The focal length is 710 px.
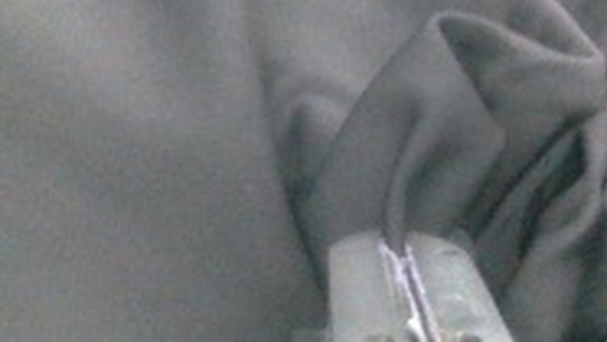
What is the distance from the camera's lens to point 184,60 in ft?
0.457

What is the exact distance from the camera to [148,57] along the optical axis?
13.9cm

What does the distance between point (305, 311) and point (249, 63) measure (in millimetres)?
50

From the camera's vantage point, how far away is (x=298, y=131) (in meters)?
0.128

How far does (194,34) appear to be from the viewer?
0.467 feet

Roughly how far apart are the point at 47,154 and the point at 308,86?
0.048 meters

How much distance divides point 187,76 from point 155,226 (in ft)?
0.103

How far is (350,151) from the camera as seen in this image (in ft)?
0.364

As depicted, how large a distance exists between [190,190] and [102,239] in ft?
0.057

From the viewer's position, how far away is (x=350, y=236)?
0.330 ft

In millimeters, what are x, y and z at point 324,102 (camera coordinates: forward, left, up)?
(130, -4, 12)

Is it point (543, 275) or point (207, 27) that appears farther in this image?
point (207, 27)

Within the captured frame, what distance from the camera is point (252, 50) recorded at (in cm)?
14.2

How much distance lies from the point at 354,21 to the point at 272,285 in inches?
2.29

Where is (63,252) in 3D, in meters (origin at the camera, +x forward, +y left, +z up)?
(0.115, 0.039, -0.013)

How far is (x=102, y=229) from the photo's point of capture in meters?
0.119

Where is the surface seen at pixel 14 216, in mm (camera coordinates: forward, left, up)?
(116, 46, -8)

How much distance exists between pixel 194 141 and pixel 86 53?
0.088 feet

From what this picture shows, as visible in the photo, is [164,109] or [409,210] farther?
[164,109]

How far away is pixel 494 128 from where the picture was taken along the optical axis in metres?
0.117
